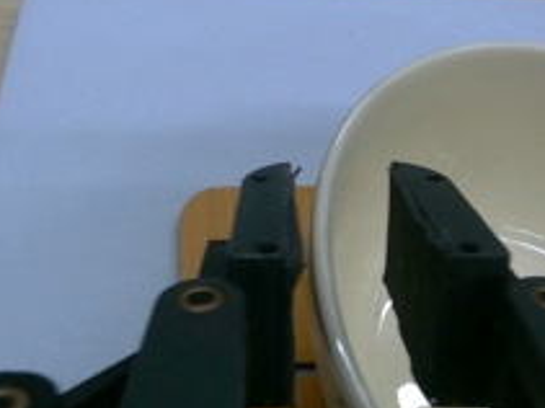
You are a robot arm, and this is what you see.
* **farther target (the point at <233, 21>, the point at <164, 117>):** point at <233, 21>
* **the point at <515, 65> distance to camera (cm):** 13.0
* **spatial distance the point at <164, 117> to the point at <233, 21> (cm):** 6.1
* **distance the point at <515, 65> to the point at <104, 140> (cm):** 12.6
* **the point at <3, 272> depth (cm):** 15.5
